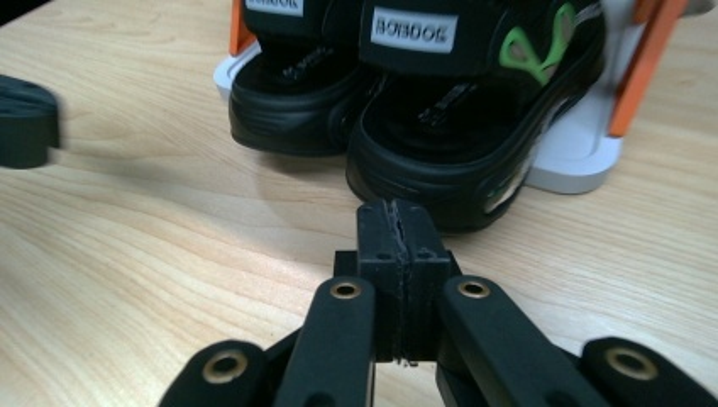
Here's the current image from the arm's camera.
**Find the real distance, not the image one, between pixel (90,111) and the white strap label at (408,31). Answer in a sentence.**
The 3D distance between pixel (90,111) and the white strap label at (408,31) comes to 25.1 cm.

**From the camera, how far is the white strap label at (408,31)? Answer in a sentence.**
Relative to the camera, the white strap label at (408,31) sits at a depth of 11.5 cm.

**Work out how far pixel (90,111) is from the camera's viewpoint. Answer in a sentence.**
The camera sees pixel (90,111) at a depth of 25.9 cm.

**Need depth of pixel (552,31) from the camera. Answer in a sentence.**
From where the picture was taken, pixel (552,31) is about 13.1 cm away.

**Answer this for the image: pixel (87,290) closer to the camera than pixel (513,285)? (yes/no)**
no

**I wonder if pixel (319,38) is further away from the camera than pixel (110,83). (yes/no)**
no

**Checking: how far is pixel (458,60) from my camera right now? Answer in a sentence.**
From where the picture was taken, pixel (458,60) is about 11.6 cm away.

